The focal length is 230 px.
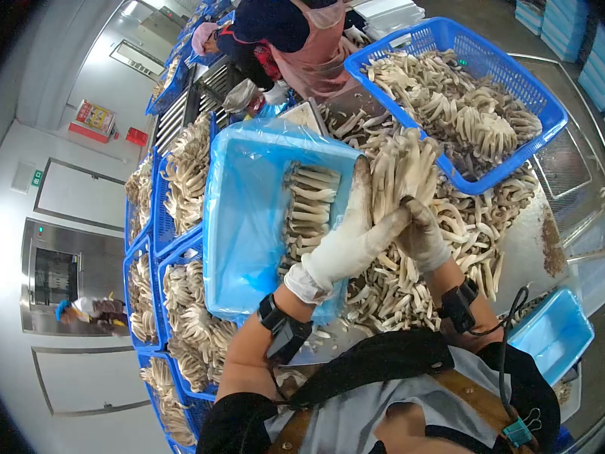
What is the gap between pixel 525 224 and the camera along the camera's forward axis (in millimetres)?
412

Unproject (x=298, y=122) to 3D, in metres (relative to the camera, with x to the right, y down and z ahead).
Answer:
(-0.017, -0.341, 0.703)

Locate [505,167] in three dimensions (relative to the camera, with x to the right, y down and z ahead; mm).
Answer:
(430, -134, 341)

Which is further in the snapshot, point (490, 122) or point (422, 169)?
point (490, 122)

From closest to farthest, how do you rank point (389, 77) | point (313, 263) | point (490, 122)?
point (313, 263) → point (490, 122) → point (389, 77)

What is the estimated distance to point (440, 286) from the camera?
311 millimetres

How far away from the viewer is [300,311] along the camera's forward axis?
28.3 centimetres

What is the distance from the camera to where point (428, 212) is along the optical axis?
28.5 cm

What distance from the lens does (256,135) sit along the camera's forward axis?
16.03 inches

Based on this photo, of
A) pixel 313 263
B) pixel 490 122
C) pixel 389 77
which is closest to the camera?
pixel 313 263

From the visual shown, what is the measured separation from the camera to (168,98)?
164.3 cm

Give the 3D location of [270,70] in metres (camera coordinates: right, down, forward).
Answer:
(-0.177, -0.821, 1.016)

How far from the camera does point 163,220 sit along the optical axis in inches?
39.78

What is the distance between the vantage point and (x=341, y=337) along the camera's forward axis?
0.618 metres

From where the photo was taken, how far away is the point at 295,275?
27.6cm

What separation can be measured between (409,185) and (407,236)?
0.089 m

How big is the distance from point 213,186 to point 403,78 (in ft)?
1.872

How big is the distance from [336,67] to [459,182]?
793 mm

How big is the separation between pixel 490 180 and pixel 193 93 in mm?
2013

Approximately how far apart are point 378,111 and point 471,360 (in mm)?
752

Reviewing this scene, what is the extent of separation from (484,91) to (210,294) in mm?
932
